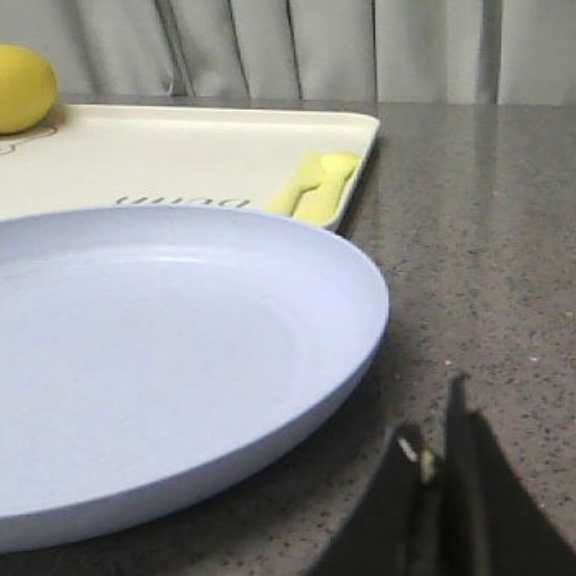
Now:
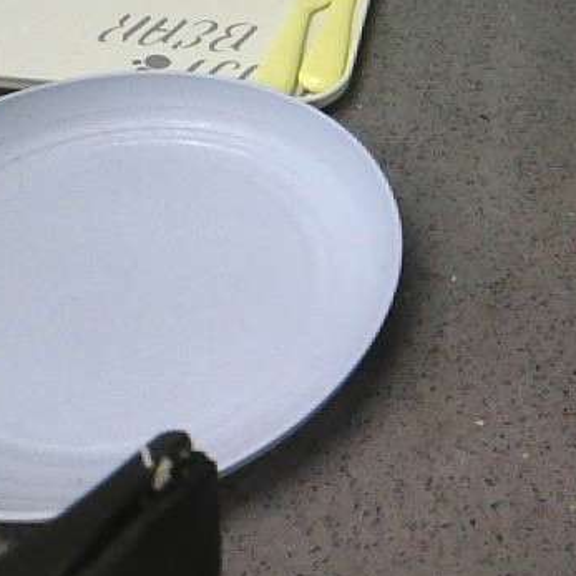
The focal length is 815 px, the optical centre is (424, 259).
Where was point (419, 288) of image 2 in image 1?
[410, 371]
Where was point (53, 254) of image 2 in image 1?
[14, 357]
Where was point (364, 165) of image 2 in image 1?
[349, 256]
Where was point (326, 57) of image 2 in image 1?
[315, 212]
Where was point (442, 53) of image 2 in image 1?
[428, 214]
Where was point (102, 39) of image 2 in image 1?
hidden
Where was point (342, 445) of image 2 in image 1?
[322, 503]
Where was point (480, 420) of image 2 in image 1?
hidden
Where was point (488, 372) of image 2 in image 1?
hidden
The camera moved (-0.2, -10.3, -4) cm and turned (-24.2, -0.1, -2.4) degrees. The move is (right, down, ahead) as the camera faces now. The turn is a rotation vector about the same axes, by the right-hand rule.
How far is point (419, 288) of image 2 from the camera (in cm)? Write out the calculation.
Same point in image 1: (410, 371)
Lens distortion: small
Without the rotation = (410, 371) rotated by (24.2, 0.1, 2.4) degrees = (414, 19)
Disparity in y = 19 - 288 = -269 px
Pixels from centre = 19 - 259 = -240 px
Depth = (focal length · move down - pixels from centre · move ahead) / disparity = (815 · (-10.3) - (-240) · (-4)) / (-269) = (-8394.5 - 960) / (-269) = -9354.5 / (-269) = 34.8 cm
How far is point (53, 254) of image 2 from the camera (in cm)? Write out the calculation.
Same point in image 1: (14, 357)
Lens distortion: small
Without the rotation = (14, 357) rotated by (24.2, 0.1, 2.4) degrees = (1, -14)
Disparity in y = -14 - 254 = -268 px
Pixels from centre = -14 - 259 = -273 px
Depth = (focal length · move down - pixels from centre · move ahead) / disparity = (815 · (-10.3) - (-273) · (-4)) / (-268) = (-8394.5 - 1092) / (-268) = -9486.5 / (-268) = 35.4 cm
